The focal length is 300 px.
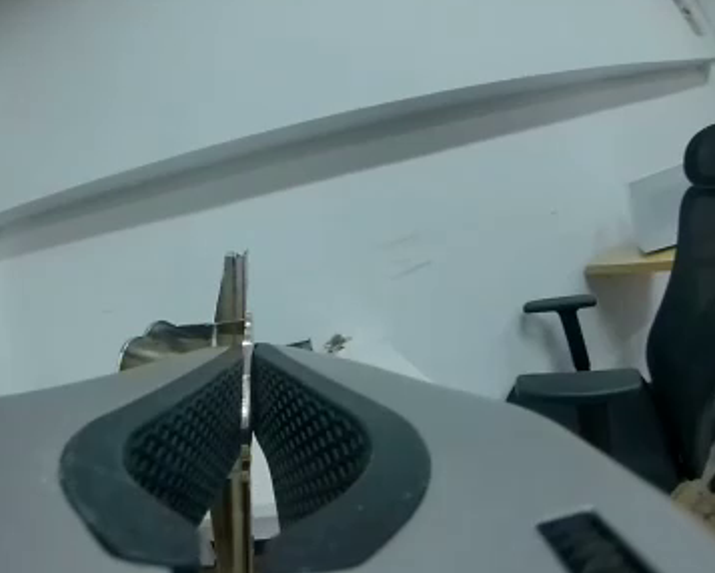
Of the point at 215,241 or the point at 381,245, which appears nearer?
the point at 215,241

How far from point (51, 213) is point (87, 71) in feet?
2.112

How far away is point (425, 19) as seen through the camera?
0.914 m

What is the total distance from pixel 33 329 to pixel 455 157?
1.890 meters

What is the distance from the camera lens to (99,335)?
35.17 inches

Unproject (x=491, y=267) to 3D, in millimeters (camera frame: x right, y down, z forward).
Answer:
(507, -55, 1185)

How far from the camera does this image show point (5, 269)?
30.00 inches

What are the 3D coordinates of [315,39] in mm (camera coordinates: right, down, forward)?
(-90, -853, 828)

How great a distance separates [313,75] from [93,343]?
1.302m

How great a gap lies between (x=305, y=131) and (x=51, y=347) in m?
1.348

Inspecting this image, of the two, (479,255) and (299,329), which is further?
(479,255)

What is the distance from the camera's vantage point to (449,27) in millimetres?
935

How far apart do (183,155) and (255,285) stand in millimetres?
511

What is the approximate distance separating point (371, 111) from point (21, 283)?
1621 millimetres

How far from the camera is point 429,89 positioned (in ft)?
3.025

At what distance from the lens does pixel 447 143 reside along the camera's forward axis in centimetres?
113.3

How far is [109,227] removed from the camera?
2.866ft

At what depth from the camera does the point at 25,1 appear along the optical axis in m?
0.450

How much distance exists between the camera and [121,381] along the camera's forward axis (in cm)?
7.1

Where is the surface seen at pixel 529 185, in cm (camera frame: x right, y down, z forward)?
(73.4, -36.9, 121.6)

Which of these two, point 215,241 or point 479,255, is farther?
point 479,255
